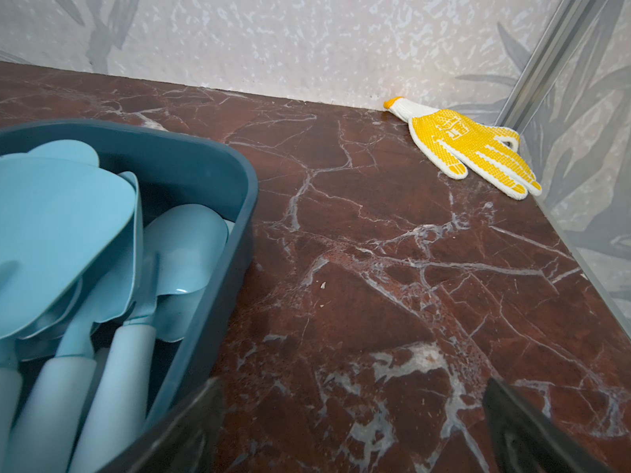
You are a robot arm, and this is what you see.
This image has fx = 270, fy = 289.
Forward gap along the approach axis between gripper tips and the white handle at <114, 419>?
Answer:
Looks like 0.9 cm.
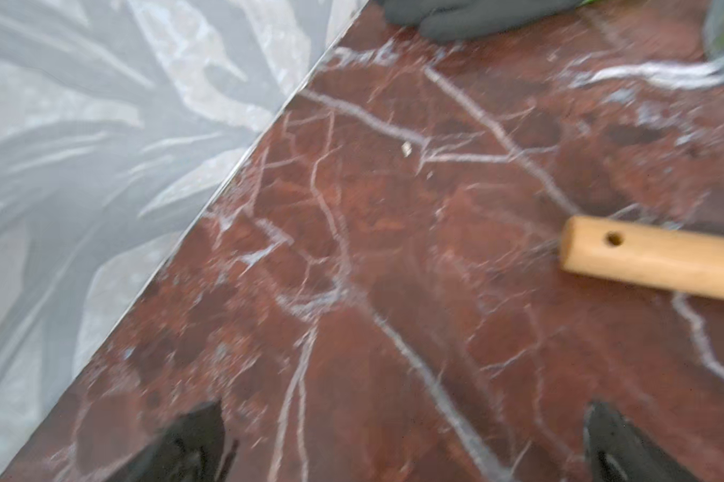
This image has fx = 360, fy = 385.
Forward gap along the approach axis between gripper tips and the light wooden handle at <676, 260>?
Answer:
Looks like 5.3 cm.
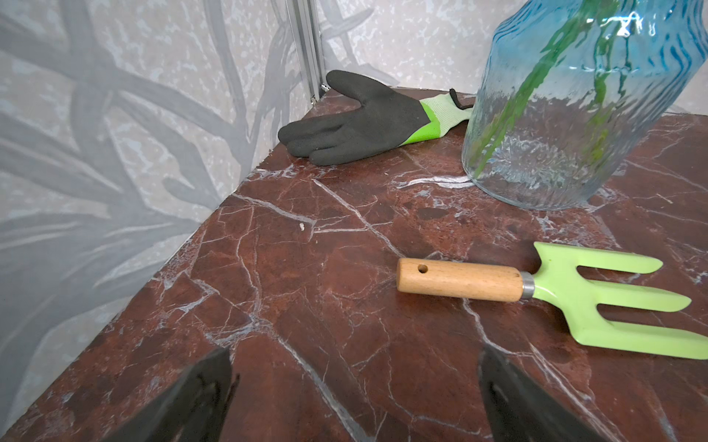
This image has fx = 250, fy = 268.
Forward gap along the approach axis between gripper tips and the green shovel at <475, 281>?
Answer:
Looks like 6.5 cm.
